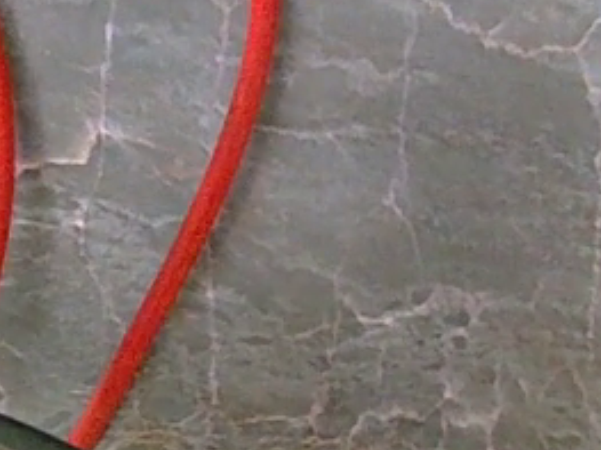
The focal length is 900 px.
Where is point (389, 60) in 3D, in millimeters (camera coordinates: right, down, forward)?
(10, -19, 103)

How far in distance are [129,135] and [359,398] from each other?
0.042 metres

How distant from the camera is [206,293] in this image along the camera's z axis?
10.9 centimetres

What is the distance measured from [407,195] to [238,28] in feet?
0.092

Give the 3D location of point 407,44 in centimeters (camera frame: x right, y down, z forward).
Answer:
(1.2, -2.1, 10.3)

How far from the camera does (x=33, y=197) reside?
0.112m

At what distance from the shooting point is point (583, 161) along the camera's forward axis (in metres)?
0.100

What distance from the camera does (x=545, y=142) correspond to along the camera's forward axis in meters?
0.101

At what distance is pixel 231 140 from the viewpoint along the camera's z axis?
0.106 m

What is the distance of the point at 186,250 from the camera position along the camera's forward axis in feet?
0.353

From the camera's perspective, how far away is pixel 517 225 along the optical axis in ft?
0.336

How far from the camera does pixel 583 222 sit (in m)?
0.101

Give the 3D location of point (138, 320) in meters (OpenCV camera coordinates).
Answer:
(-0.020, 0.012, 0.110)

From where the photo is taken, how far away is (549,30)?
0.328ft

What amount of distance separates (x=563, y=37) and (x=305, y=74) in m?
0.029

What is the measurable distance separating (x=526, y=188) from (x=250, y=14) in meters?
0.038

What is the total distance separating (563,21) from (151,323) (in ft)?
0.196

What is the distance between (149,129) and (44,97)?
0.014 meters
